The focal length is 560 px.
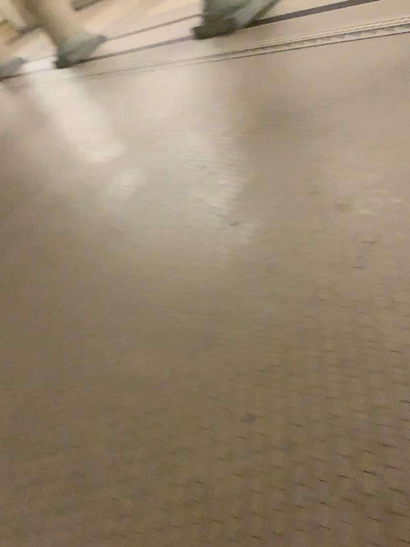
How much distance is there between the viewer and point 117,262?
9.25 ft

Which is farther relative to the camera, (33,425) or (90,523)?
(33,425)

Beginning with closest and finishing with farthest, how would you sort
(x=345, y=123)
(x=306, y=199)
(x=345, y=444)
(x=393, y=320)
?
(x=345, y=444) < (x=393, y=320) < (x=306, y=199) < (x=345, y=123)

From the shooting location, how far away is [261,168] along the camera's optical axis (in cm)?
281

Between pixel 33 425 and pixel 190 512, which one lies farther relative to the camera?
pixel 33 425

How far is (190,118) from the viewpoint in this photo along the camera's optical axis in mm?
4050

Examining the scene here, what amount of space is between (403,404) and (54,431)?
1.24 meters

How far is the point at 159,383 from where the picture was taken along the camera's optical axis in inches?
76.3

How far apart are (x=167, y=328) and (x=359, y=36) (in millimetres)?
2493

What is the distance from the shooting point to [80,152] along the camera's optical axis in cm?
488

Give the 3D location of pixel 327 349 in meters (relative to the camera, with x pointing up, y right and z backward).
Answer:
(-0.22, 0.36, -1.67)

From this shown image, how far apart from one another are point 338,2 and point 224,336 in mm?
3517

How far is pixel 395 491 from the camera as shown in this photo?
49.2 inches

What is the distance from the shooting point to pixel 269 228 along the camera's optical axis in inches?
92.0

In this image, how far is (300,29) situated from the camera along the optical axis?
4.39 metres

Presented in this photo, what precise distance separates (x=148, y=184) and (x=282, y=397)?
2145 mm

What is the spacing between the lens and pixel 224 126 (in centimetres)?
355

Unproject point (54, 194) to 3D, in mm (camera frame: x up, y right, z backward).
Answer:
(614, -1175, -4317)

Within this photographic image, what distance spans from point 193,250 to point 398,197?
3.01ft

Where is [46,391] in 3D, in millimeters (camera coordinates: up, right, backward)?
(-474, -637, -2257)

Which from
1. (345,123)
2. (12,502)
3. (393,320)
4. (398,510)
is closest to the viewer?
(398,510)

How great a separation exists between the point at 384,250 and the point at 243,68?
2.95m

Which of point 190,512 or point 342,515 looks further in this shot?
point 190,512
